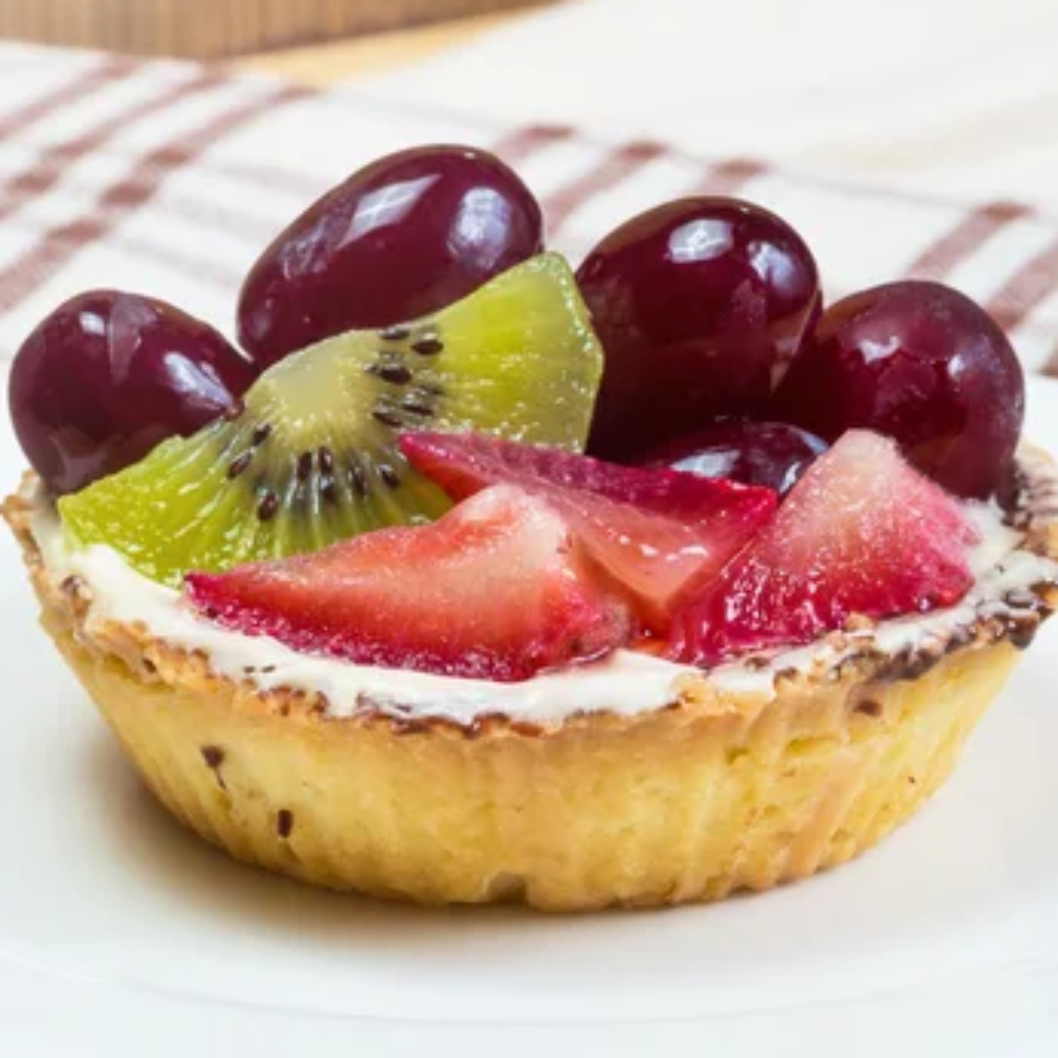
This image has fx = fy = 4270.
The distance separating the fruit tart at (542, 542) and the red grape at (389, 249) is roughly 4 centimeters.
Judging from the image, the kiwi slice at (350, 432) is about 4 centimeters long.
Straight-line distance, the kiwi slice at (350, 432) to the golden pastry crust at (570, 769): 3 centimeters.
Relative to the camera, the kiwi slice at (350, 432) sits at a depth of 33 centimeters.
